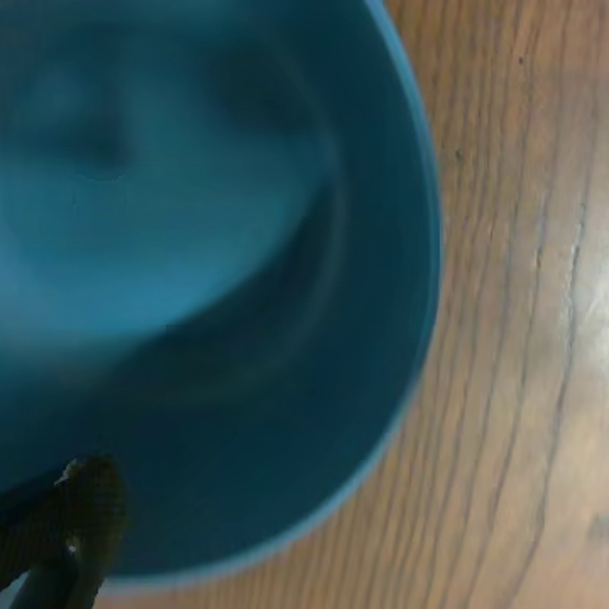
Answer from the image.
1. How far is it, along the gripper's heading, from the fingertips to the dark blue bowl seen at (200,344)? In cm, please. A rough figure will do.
8 cm along the approach axis.
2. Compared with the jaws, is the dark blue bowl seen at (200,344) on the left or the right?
Looks like left.
